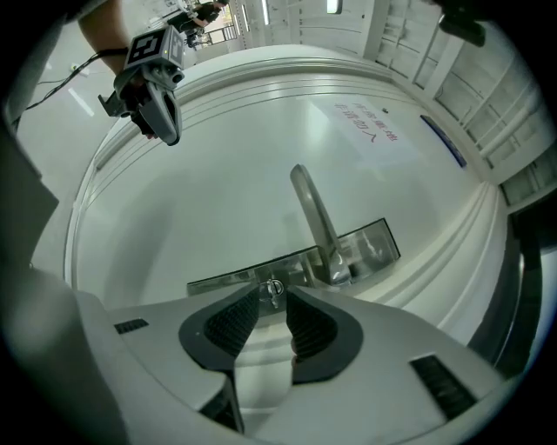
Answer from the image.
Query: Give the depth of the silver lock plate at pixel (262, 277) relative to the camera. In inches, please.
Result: roughly 7 inches
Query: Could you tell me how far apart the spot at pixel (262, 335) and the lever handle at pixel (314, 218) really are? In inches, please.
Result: roughly 6 inches
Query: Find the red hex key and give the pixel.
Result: I'd need a view that shows the red hex key, and this one doesn't.
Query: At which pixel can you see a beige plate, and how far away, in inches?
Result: The camera can't see the beige plate from here.
